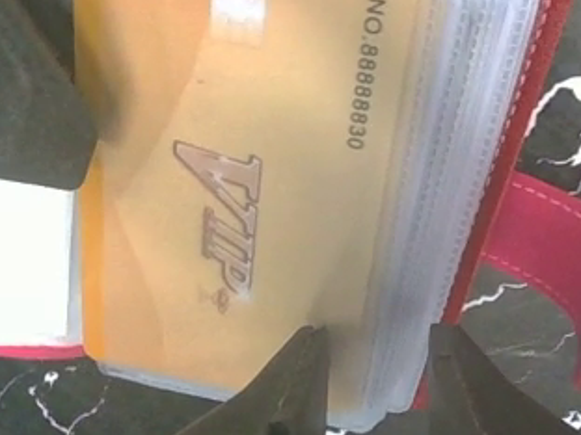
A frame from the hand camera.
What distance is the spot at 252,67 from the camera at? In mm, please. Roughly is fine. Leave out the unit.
132
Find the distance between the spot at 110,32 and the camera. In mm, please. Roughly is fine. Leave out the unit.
136
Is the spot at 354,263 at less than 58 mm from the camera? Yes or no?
no
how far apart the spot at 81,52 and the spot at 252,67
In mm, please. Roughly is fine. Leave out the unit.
29
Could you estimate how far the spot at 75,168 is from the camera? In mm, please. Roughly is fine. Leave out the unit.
133
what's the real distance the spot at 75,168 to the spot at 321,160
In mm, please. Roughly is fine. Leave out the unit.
39
